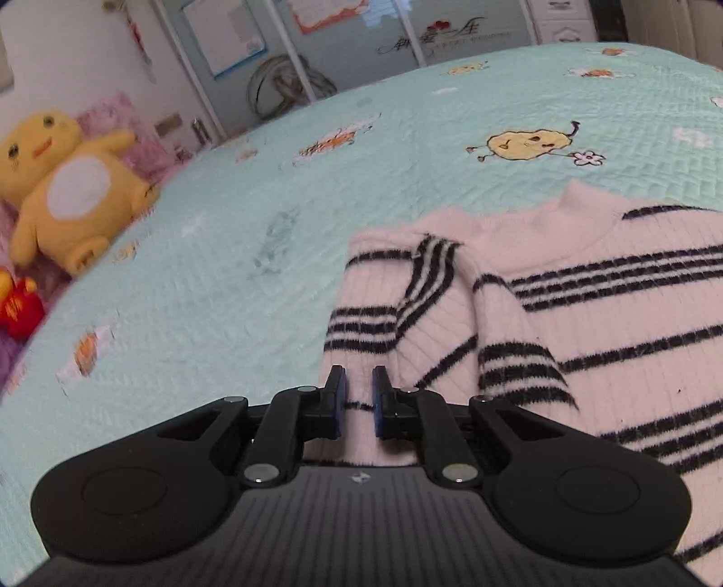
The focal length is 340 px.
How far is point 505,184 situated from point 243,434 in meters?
0.253

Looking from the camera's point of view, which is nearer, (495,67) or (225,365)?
(225,365)

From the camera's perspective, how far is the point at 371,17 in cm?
137.3

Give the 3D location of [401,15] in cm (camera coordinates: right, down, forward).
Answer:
(20.5, -149.7, 133.4)

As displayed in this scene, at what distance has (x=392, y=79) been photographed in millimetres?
832

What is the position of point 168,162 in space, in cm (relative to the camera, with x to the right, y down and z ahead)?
(-88.2, -60.1, 126.3)

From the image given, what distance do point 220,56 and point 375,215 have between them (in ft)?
6.865

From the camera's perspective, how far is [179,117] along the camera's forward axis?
5.206ft

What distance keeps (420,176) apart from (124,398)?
13.20 inches

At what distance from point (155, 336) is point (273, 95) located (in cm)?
196.2

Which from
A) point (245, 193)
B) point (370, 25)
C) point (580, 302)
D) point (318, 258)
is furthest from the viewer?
point (370, 25)

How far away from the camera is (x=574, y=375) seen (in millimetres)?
113

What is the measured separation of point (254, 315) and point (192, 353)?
0.060 m

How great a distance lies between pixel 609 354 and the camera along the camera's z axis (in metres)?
0.110

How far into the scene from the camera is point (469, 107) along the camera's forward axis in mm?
416

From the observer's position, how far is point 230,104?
70.32 inches

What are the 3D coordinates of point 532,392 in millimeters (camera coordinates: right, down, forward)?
(52, 29, 90)

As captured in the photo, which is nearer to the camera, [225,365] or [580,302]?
[580,302]

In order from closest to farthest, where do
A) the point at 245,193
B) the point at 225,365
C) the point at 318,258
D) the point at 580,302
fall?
1. the point at 580,302
2. the point at 225,365
3. the point at 318,258
4. the point at 245,193

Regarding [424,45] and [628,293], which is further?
[424,45]

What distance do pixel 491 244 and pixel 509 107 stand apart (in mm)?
315

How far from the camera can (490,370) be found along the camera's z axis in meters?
0.100

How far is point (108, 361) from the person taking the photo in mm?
285
